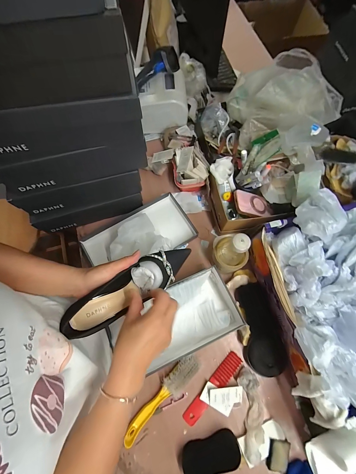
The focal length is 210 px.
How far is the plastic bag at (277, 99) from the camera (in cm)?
59.4
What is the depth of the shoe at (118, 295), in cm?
38.0
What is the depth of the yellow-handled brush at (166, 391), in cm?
48.7
